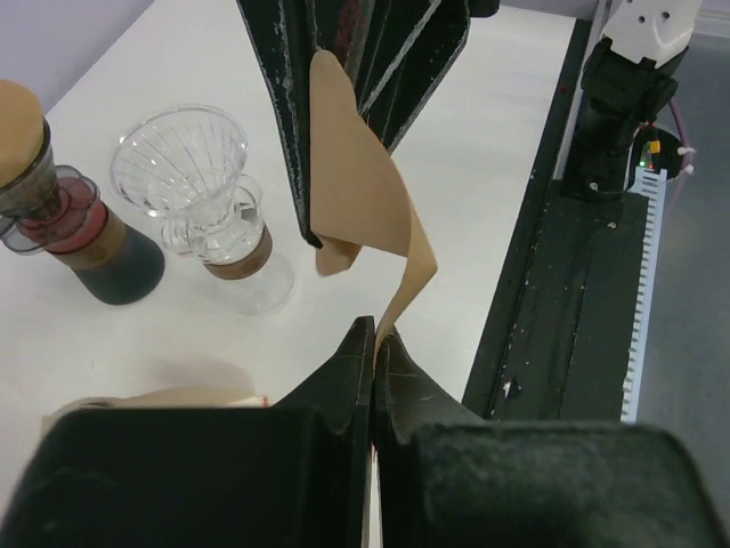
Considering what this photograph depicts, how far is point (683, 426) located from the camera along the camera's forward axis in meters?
0.41

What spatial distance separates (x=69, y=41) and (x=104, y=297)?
46.0 centimetres

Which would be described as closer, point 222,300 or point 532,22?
point 222,300

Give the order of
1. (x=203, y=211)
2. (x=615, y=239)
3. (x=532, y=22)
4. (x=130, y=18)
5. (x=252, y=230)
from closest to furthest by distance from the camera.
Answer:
(x=203, y=211) → (x=252, y=230) → (x=615, y=239) → (x=532, y=22) → (x=130, y=18)

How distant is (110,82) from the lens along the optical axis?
27.34 inches

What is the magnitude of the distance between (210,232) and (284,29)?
27.6 centimetres

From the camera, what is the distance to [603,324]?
1.513ft

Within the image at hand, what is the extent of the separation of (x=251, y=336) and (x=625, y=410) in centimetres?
38.5

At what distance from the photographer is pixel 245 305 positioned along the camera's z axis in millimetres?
483

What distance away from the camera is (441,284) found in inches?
19.71

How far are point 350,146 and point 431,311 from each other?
0.40 metres

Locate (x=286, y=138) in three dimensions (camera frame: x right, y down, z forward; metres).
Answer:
(-0.021, -0.034, 0.112)

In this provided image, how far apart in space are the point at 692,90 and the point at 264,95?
60.3 cm

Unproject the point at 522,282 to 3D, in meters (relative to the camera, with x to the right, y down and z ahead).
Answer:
(0.169, 0.009, 0.495)

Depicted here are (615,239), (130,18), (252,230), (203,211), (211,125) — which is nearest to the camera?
(203,211)

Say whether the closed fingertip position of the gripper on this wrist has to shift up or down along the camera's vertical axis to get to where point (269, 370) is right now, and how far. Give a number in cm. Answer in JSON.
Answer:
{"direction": "down", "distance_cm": 8.1}

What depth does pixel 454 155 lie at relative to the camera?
0.58 meters

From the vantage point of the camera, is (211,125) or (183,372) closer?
(211,125)

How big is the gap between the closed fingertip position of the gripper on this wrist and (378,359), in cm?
4.1

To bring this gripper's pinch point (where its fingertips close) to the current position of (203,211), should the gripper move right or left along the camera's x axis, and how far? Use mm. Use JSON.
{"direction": "left", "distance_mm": 122}

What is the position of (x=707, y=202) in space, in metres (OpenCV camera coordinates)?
(0.399, -0.085, 0.521)

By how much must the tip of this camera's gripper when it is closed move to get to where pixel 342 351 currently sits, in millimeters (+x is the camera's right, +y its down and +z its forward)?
(-8, 0, -36)

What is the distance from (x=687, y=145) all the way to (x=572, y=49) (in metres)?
0.23

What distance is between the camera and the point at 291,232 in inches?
21.44

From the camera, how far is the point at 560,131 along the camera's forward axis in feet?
1.94

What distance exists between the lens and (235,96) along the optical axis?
661 mm

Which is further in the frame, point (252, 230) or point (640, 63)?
point (640, 63)
